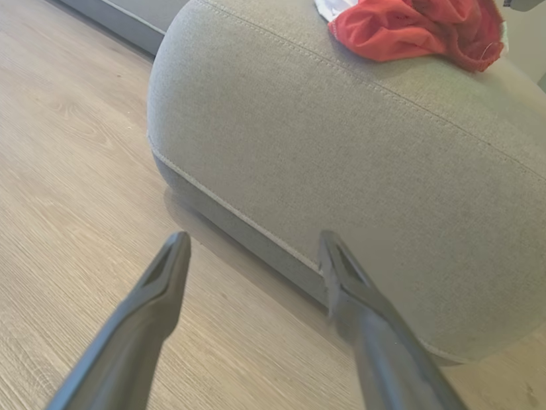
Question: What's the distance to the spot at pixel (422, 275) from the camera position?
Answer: Around 36.1 cm

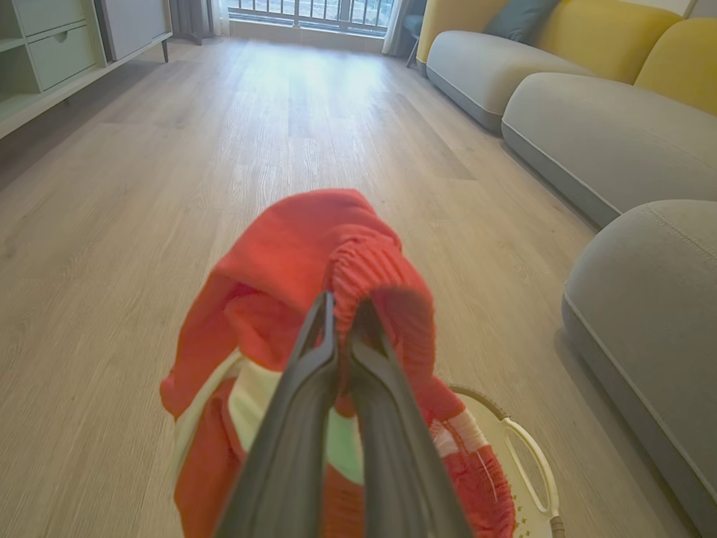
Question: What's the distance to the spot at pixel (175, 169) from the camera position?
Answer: Around 118.9 cm

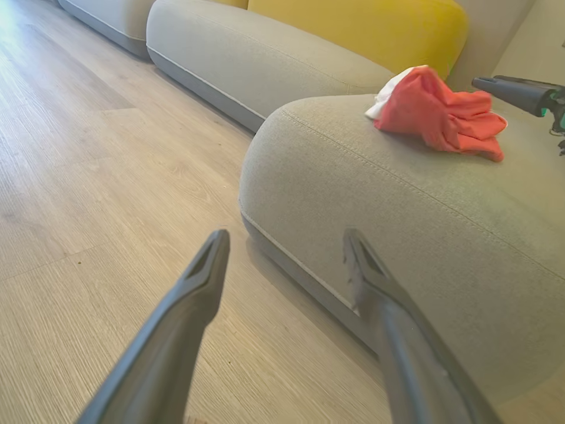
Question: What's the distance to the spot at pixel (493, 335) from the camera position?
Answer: Around 34.9 cm

